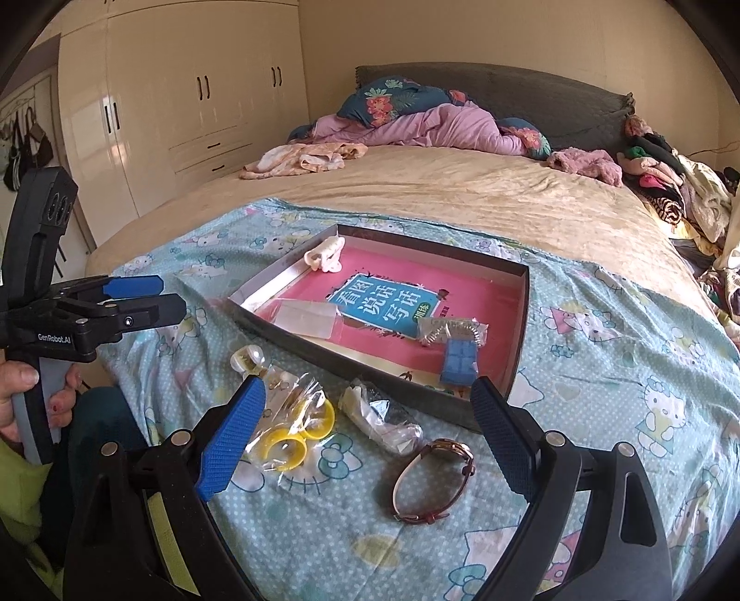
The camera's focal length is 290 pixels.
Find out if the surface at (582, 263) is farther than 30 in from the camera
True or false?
False
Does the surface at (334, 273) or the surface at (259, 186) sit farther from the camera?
The surface at (259, 186)
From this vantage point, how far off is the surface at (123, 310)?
4.3 in
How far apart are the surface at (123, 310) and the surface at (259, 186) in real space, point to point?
36.2 in
